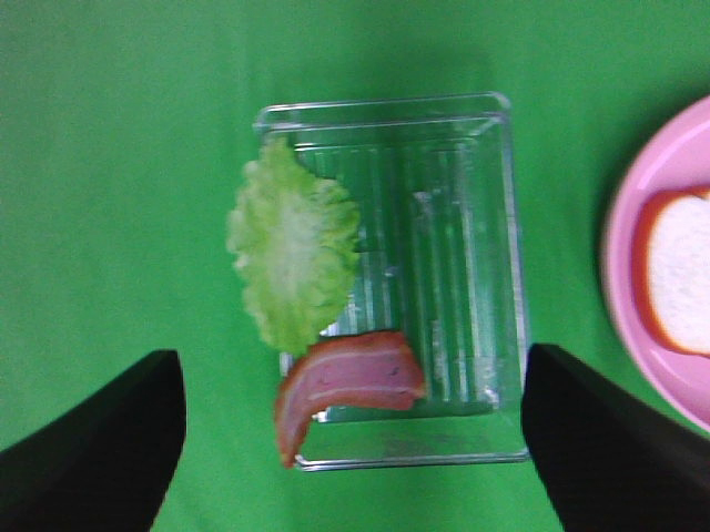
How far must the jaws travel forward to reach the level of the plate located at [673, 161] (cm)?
approximately 21.8 centimeters
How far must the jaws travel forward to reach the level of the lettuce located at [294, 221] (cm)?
approximately 19.3 centimeters
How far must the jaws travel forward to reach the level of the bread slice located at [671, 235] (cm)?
approximately 19.2 centimeters
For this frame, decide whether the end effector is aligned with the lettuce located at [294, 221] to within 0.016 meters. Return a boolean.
false
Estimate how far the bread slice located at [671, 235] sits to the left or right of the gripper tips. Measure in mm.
right 184 millimeters
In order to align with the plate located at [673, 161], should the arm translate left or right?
right
